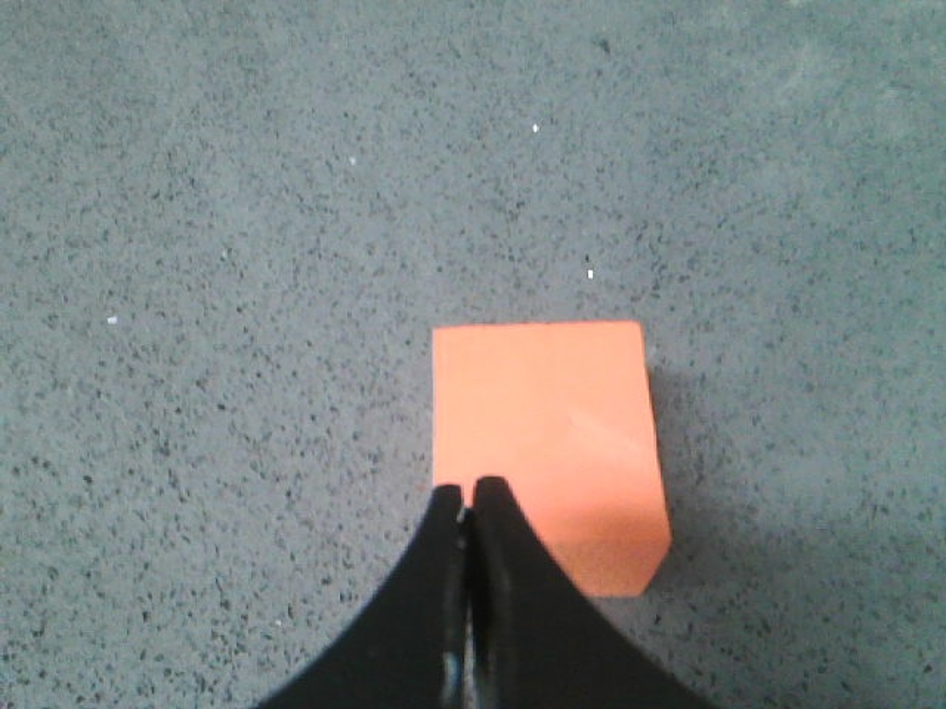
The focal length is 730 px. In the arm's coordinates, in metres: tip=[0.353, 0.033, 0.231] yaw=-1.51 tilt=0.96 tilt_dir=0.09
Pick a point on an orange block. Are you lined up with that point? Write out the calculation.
Orange block: at (540, 402)
Spot straight below the gripper: (509, 677)
Error right in the picture ~ 0.013 m
Error up in the picture ~ 0.057 m
Picture right, in the arm's axes = (cos(yaw), sin(yaw)) = (cos(-1.51), sin(-1.51)) = (0.061, -0.998)
Picture up, in the arm's axes = (-sin(yaw), cos(yaw)) = (0.998, 0.061)
Move = error right * picture right + error up * picture up = 0.013 * (0.061, -0.998) + 0.057 * (0.998, 0.061) = (0.058, -0.009) m
Target = tip + move = (0.353, 0.033) + (0.058, -0.009) = (0.411, 0.024) m
Distance to move = sqrt(0.058**2 + (-0.009)**2) = 0.059 m
Lined up (within 0.02 m)? 0.059 >= 0.02, so no
